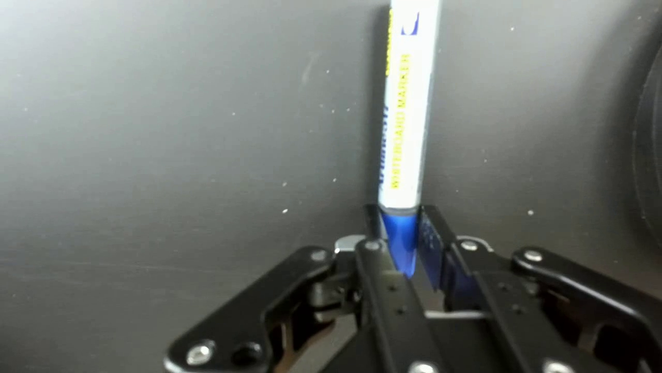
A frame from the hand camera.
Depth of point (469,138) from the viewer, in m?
That's 0.178 m.
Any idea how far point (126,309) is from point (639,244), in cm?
My estimate is 26.5 cm.
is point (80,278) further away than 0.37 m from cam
no
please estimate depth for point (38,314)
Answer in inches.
Maybe 7.7 in.
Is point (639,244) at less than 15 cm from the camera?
no
